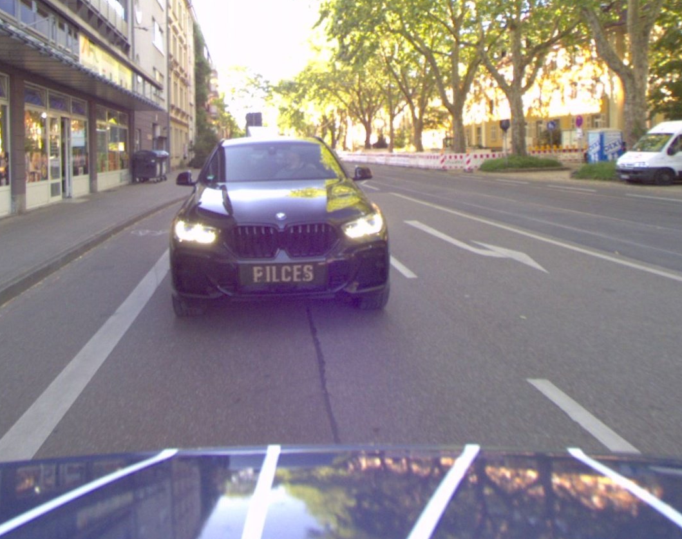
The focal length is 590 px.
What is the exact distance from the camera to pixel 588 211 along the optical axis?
564 inches

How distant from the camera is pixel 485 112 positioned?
224 feet

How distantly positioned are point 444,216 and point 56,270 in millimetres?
8823

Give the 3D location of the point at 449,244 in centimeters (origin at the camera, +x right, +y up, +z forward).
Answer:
(171, 45, 1002)

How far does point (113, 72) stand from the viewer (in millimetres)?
14745

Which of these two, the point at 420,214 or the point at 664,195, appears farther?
the point at 664,195

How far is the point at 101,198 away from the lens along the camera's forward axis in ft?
56.3

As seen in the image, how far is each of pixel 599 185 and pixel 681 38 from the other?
46.1 ft

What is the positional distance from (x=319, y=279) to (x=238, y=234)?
753mm

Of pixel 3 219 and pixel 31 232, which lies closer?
pixel 31 232

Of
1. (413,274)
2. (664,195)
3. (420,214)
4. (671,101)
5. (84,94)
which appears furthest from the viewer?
(671,101)

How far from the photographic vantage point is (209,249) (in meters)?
4.75

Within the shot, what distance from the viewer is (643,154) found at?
22.5m

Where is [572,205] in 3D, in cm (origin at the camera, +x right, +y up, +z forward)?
(586, 176, 1597)

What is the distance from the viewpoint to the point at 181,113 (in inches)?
1643

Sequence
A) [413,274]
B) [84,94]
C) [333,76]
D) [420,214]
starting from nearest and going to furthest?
[413,274]
[420,214]
[84,94]
[333,76]

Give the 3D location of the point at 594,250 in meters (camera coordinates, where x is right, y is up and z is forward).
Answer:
(3.67, 0.34, 9.33)

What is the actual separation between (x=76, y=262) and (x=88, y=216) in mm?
5009

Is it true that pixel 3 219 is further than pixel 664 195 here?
No

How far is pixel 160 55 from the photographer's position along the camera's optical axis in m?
31.0

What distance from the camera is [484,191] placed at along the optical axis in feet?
66.4

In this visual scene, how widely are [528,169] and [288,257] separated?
3229 centimetres

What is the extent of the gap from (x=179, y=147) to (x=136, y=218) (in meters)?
29.5
